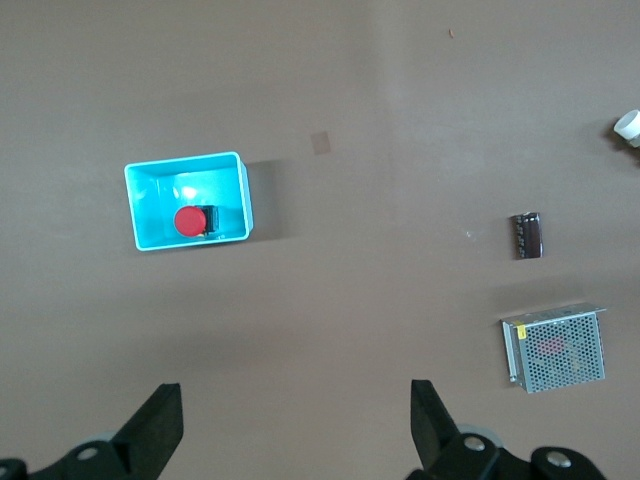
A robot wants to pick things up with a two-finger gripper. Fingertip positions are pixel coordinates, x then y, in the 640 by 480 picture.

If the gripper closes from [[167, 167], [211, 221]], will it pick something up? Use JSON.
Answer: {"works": false, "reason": "finger_hits_object"}

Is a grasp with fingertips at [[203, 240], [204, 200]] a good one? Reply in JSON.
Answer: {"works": true}

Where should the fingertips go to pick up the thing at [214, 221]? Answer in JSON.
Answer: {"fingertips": [[194, 197], [200, 243]]}

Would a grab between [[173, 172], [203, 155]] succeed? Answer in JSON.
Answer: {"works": false, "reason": "finger_hits_object"}

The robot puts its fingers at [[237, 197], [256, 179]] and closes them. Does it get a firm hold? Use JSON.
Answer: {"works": false, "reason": "off_balance"}

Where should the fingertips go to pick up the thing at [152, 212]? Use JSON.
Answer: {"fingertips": [[188, 152], [191, 174]]}

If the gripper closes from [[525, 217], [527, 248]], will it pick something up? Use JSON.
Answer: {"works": false, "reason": "too_narrow"}

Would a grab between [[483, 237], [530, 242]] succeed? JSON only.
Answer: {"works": false, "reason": "finger_hits_object"}

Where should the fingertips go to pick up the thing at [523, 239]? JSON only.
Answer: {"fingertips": [[510, 237], [542, 233]]}

